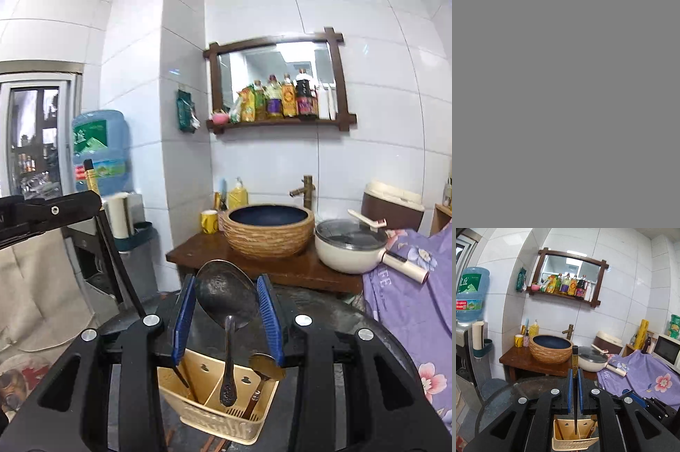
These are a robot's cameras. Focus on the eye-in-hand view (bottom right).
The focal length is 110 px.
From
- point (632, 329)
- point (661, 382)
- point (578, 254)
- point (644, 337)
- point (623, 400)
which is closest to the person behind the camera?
point (623, 400)

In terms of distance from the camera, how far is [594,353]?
2.842ft

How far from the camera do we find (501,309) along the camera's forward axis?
65.2 cm

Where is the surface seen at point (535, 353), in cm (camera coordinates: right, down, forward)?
(-24.1, 10.2, 76.2)

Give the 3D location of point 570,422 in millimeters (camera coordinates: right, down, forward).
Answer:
(1, 240, 238)

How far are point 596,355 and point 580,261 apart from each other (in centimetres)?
99.1

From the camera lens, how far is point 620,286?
99.8 cm

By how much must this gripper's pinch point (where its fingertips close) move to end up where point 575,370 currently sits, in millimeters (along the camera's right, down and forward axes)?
(-1, -5, -13)

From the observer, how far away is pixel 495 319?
0.669 metres

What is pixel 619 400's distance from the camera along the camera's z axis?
64 mm

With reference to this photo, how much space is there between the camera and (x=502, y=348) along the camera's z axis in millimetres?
758

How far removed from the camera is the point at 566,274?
0.908 metres

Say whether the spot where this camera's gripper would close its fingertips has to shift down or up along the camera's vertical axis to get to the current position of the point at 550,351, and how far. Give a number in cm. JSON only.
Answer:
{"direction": "down", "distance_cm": 4.3}

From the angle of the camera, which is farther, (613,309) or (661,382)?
(613,309)

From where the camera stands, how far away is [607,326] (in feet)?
3.732

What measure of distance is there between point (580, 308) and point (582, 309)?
25 mm

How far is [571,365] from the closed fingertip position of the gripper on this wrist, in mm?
740

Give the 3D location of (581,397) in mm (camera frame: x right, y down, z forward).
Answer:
(10, 44, 72)

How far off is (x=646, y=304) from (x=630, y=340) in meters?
0.558

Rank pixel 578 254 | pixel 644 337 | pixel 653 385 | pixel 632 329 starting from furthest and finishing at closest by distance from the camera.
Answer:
1. pixel 632 329
2. pixel 644 337
3. pixel 578 254
4. pixel 653 385

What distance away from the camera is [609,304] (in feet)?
3.497

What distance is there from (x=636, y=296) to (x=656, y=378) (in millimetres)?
976

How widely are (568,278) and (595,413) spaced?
1.072m

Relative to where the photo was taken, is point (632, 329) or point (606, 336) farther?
point (632, 329)

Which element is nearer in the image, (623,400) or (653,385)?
(623,400)

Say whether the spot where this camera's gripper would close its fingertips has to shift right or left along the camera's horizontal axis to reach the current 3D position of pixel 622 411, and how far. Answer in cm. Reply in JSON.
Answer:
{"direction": "right", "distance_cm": 2.8}

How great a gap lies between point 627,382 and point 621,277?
1120 millimetres
